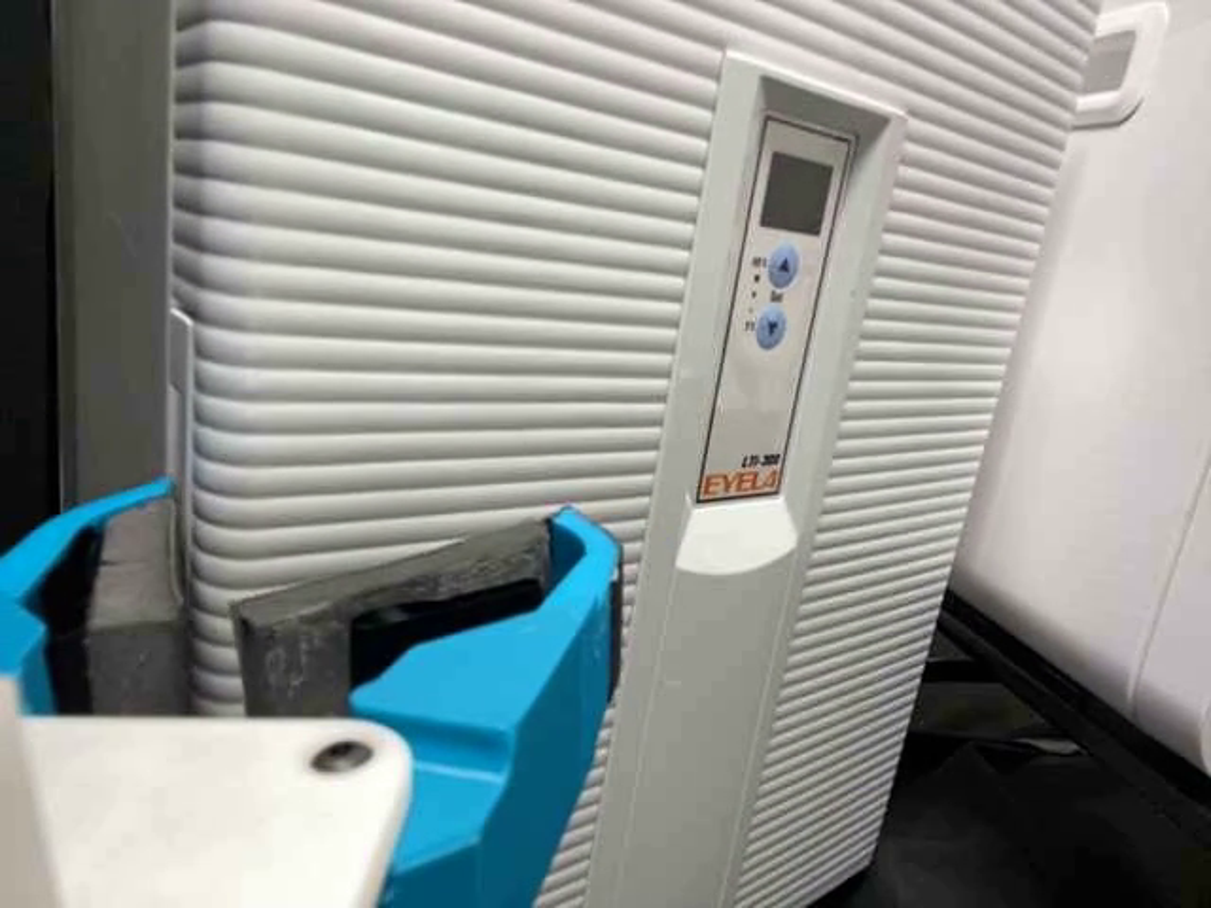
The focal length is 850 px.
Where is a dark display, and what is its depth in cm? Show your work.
Location: (797, 188)
Edge pixels: (789, 229), (802, 159)
Apparent size = √((802 − 789)² + (229 − 159)²) = 71 px
Actual size ≈ 2.0 cm
Depth = focal length × actual size ÷ apparent size = 850 × 2.0 ÷ 71 = 23.9 cm
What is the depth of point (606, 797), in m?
0.277
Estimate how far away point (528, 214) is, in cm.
20.3
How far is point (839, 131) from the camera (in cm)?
25.8
